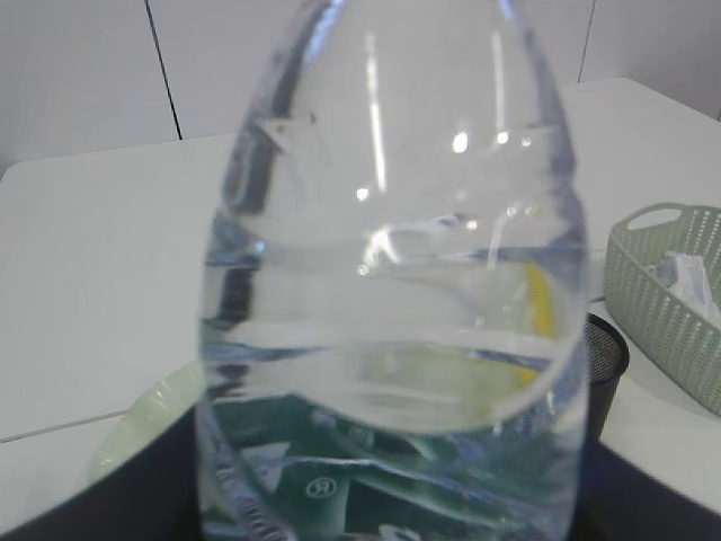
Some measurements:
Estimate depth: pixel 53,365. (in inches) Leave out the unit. 22.0
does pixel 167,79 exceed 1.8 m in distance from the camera nope
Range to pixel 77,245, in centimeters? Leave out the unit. 73.0
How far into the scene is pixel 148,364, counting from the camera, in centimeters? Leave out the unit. 55.5
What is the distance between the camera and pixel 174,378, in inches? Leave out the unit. 18.4
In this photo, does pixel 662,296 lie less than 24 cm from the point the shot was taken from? nope
